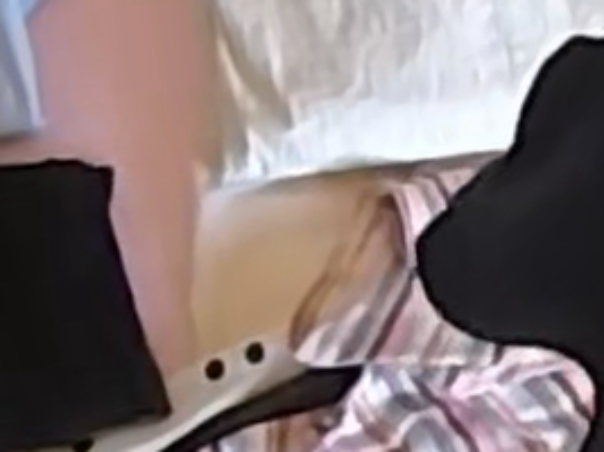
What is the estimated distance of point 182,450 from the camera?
0.908 metres

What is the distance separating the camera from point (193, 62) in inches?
37.26

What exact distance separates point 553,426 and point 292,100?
0.737ft

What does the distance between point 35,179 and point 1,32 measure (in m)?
0.087

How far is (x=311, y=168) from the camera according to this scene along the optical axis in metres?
0.939

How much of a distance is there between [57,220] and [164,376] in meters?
0.106

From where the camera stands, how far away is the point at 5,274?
930 mm

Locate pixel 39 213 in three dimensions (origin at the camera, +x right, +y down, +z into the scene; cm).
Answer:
(-14.6, -0.7, 93.7)

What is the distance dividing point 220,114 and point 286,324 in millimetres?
123

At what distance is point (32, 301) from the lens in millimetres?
927

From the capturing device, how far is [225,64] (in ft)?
3.060

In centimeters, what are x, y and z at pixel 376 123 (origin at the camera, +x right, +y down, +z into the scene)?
(4.1, -5.6, 93.1)

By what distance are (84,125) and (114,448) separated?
0.181 meters

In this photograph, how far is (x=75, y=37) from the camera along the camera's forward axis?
0.952 metres

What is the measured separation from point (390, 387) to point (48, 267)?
198 mm

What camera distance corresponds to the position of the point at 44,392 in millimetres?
915

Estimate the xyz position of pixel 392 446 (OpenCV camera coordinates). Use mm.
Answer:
(48, 117, 914)

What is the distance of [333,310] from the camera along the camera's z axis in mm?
922
